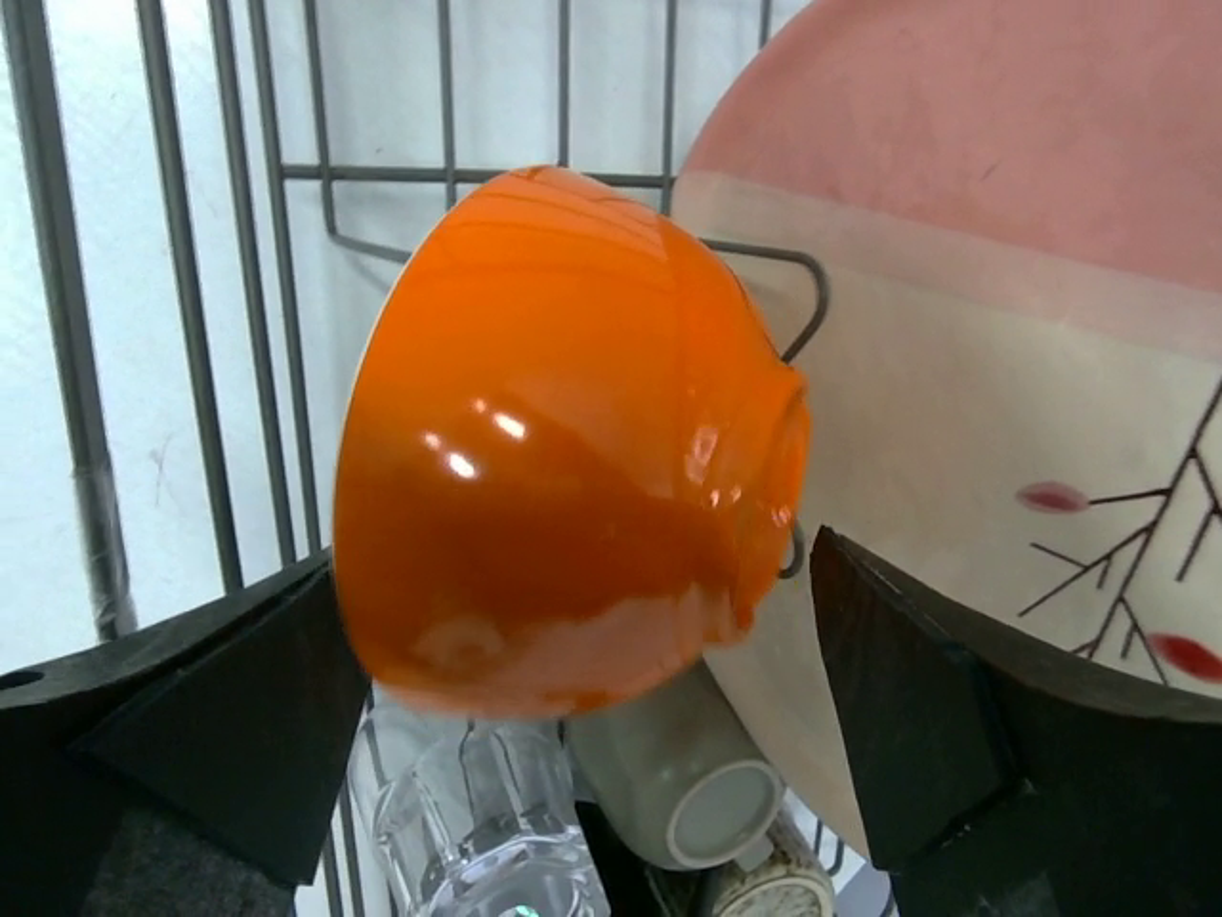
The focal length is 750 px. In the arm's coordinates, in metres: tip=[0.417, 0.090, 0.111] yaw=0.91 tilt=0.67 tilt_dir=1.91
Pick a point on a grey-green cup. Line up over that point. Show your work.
Grey-green cup: at (669, 774)
Going straight down, the gripper lands at: (599, 547)
Gap right in the image ≈ 0.031 m
Gap up in the image ≈ -0.091 m
Image right, in the arm's axes = (cos(yaw), sin(yaw)) = (cos(0.91), sin(0.91)) = (0.614, 0.790)
Image up, in the arm's axes = (-sin(yaw), cos(yaw)) = (-0.790, 0.614)
Move = gap right × image right + gap up × image up = 0.031 × (0.614, 0.790) + (-0.091) × (-0.790, 0.614) = (0.091, -0.031) m
New position = tip + move = (0.417, 0.090) + (0.091, -0.031) = (0.508, 0.059) m
Length of the move = √(0.091² + (-0.031)²) = 0.096 m
Lined up to begin with (within 0.02 m)? 0.096 ≥ 0.02, so no
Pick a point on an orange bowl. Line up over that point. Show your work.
Orange bowl: at (556, 497)
Going straight down, the gripper lands at: (599, 547)
Gap right in the image ≈ -0.016 m
Gap up in the image ≈ 0.023 m
Image right, in the arm's axes = (cos(yaw), sin(yaw)) = (cos(0.91), sin(0.91)) = (0.614, 0.790)
Image up, in the arm's axes = (-sin(yaw), cos(yaw)) = (-0.790, 0.614)
Move = gap right × image right + gap up × image up = -0.016 × (0.614, 0.790) + 0.023 × (-0.790, 0.614) = (-0.028, 0.001) m
New position = tip + move = (0.417, 0.090) + (-0.028, 0.001) = (0.389, 0.091) m
Length of the move = √((-0.028)² + 0.001²) = 0.028 m
Lined up to begin with (within 0.02 m)? 0.028 ≥ 0.02, so no
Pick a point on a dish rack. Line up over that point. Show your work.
Dish rack: at (77, 383)
Going straight down, the gripper lands at: (599, 547)
Gap right in the image ≈ -0.076 m
Gap up in the image ≈ 0.044 m
Image right, in the arm's axes = (cos(yaw), sin(yaw)) = (cos(0.91), sin(0.91)) = (0.614, 0.790)
Image up, in the arm's axes = (-sin(yaw), cos(yaw)) = (-0.790, 0.614)
Move = gap right × image right + gap up × image up = -0.076 × (0.614, 0.790) + 0.044 × (-0.790, 0.614) = (-0.081, -0.033) m
New position = tip + move = (0.417, 0.090) + (-0.081, -0.033) = (0.336, 0.057) m
Length of the move = √((-0.081)² + (-0.033)²) = 0.087 m
Lined up to begin with (within 0.02 m)? 0.087 ≥ 0.02, so no
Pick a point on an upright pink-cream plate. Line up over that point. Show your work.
Upright pink-cream plate: at (993, 308)
Going straight down, the gripper lands at: (599, 547)
Gap right in the image ≈ 0.074 m
Gap up in the image ≈ 0.046 m
Image right, in the arm's axes = (cos(yaw), sin(yaw)) = (cos(0.91), sin(0.91)) = (0.614, 0.790)
Image up, in the arm's axes = (-sin(yaw), cos(yaw)) = (-0.790, 0.614)
Move = gap right × image right + gap up × image up = 0.074 × (0.614, 0.790) + 0.046 × (-0.790, 0.614) = (0.009, 0.087) m
New position = tip + move = (0.417, 0.090) + (0.009, 0.087) = (0.426, 0.177) m
Length of the move = √(0.009² + 0.087²) = 0.087 m
Lined up to begin with (within 0.02 m)? 0.087 ≥ 0.02, so no
